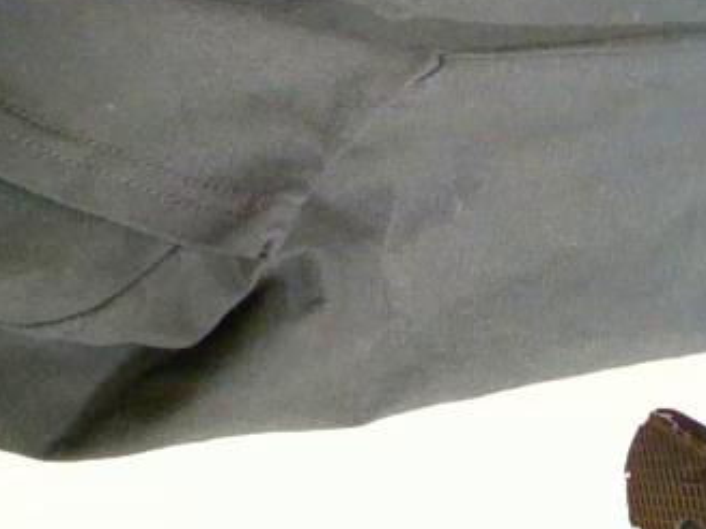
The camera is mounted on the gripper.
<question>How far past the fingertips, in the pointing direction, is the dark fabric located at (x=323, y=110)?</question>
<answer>0.144 metres</answer>
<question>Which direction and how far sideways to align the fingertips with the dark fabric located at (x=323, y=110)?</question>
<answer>Right 0.006 metres</answer>
